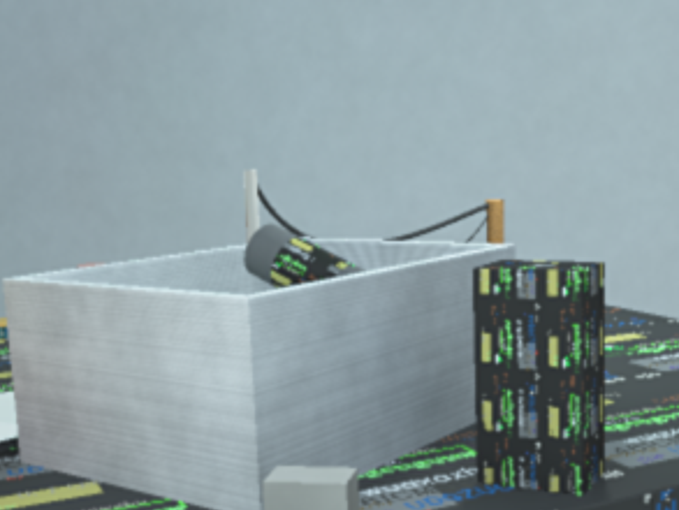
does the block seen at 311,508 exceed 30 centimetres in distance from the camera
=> Yes.
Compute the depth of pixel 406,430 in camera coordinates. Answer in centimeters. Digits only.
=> 91.4
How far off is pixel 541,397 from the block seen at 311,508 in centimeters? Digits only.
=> 21.0
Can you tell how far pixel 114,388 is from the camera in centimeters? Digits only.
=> 85.6
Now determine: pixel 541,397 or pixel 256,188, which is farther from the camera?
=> pixel 256,188
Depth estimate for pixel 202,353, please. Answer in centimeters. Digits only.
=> 78.5
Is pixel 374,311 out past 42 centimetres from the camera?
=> Yes.
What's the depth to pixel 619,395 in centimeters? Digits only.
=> 108.8
